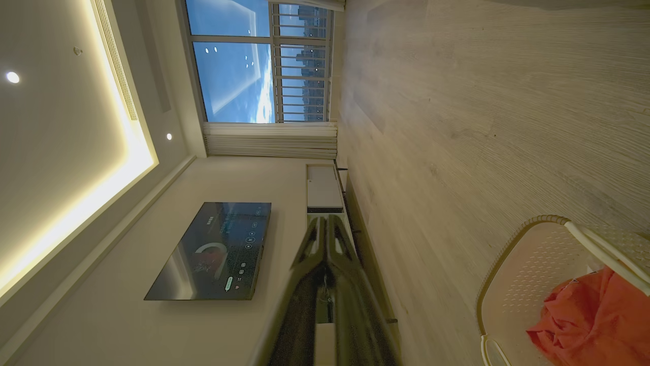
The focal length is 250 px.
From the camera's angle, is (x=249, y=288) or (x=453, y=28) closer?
(x=453, y=28)

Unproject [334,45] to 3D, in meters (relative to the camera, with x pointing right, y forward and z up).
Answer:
(0.146, 3.507, 1.916)

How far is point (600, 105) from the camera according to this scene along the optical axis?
16.18 inches

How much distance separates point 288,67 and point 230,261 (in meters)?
3.148

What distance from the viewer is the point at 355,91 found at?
8.482 ft

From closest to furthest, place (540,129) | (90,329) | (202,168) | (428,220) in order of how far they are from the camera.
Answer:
(540,129), (428,220), (90,329), (202,168)

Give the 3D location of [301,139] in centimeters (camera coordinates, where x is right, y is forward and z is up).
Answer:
(-35.9, 401.7, 68.4)

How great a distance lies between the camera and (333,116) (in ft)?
13.022

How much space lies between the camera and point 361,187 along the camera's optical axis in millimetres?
2329

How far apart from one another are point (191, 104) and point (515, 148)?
4.369 m

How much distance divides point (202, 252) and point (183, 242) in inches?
10.20

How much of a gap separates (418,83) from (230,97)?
390.4 centimetres

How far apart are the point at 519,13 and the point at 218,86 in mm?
4492

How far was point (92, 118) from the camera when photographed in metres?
2.721

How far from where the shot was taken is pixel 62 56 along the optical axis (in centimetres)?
239.5

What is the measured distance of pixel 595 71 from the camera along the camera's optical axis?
1.361ft

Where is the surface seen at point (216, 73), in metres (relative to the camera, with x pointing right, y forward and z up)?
(-1.796, 4.193, 1.818)

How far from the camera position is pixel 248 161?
4.053 metres

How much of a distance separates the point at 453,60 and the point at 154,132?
384.5 cm

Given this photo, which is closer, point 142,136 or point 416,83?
point 416,83

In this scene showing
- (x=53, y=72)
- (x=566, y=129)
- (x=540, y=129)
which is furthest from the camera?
(x=53, y=72)

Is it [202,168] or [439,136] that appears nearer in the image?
[439,136]

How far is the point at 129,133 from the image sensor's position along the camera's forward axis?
3.198 m
